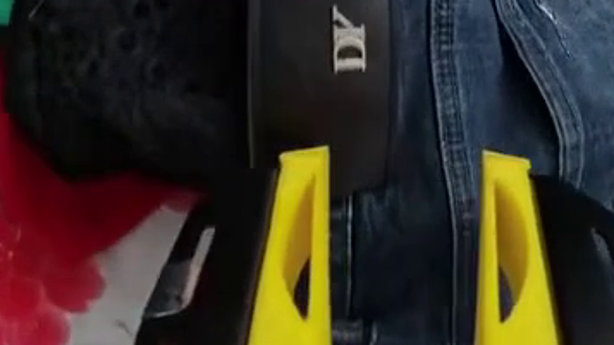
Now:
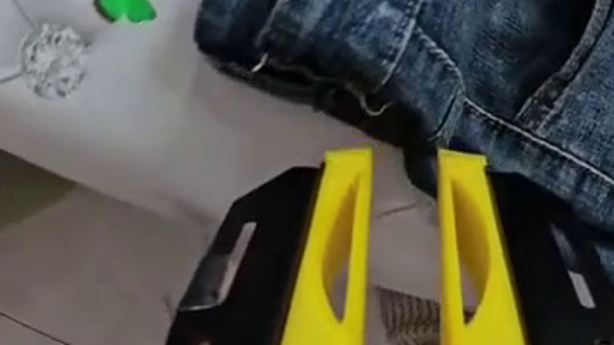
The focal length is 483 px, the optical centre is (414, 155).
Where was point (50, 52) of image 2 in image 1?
out of view
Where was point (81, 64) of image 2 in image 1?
out of view
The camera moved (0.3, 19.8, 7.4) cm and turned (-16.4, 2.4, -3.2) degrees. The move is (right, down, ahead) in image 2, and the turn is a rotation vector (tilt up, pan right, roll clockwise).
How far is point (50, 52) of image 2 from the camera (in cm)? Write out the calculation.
Same point in image 1: out of view, so can't triangulate
Estimated depth ≈ 18.8 cm
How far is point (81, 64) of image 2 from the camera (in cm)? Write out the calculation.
Same point in image 1: out of view, so can't triangulate
Estimated depth ≈ 19.2 cm
